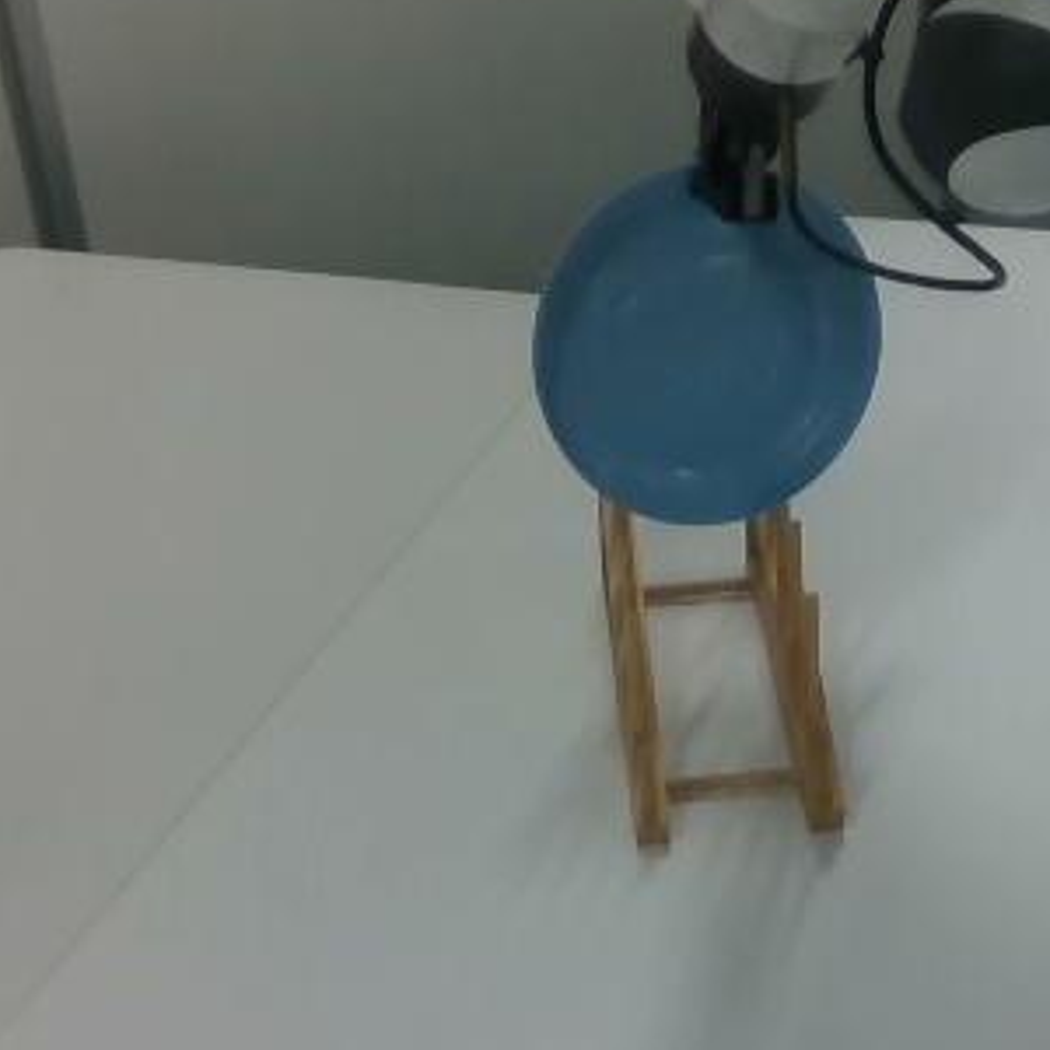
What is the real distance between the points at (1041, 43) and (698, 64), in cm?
22.8
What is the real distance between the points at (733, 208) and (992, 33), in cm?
23.7
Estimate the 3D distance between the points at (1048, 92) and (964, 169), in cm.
4.8
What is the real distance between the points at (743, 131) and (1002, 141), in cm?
22.1
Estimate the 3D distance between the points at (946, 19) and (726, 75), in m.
0.161
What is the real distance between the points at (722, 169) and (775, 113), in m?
0.094
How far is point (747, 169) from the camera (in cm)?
106.4
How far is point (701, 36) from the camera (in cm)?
101.2
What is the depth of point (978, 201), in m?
0.894
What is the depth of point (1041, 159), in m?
0.858
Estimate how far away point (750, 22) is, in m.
0.946
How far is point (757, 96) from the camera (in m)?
1.008
